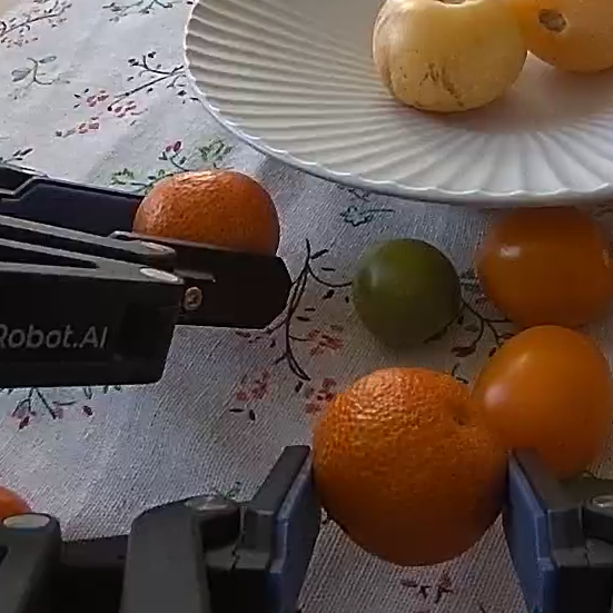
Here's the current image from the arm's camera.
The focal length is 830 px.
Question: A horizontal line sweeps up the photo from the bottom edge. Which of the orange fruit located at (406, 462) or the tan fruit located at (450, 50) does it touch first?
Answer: The orange fruit

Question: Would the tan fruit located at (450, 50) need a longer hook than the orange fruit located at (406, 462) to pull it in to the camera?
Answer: Yes

